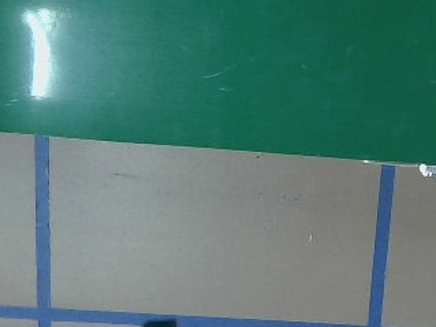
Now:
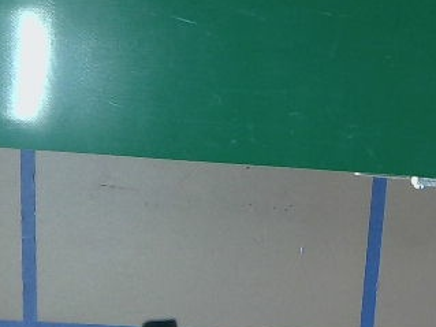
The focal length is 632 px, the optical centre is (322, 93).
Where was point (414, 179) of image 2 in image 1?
[423, 167]
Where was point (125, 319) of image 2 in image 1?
[136, 306]
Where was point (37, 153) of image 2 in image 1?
[51, 141]
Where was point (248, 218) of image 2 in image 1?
[257, 206]
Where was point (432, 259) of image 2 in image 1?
out of view
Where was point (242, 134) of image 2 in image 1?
[253, 122]
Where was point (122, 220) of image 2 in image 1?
[134, 209]
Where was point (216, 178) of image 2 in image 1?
[227, 167]
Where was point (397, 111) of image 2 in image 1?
[405, 99]
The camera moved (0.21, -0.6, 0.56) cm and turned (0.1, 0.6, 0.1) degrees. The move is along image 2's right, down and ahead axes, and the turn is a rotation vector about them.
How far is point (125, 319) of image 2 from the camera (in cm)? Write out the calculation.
Same point in image 1: (136, 306)
Lens distortion: small
Corrected for the turn = (136, 306) rotated by (-0.1, -0.6, -0.1) degrees = (129, 308)
Parallax in y = 308 − 319 = -11 px
Pixels from centre = 308 − 93 = 215 px
Depth = (focal length × move down − pixels from centre × move ahead) / parallax = (632 × (-0.6) − 215 × 0.56) / (-11) = (-379.2 − 120.4) / (-11) = -499.6 / (-11) = 45.4 cm
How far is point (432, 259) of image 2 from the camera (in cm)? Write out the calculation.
Same point in image 1: out of view, so can't triangulate
Estimated depth ≈ 45.2 cm
